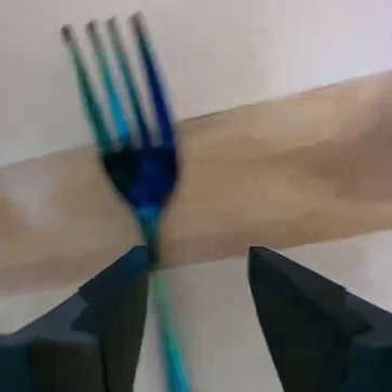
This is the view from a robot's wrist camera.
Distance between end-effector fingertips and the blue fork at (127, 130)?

About 4.7 cm straight-line.

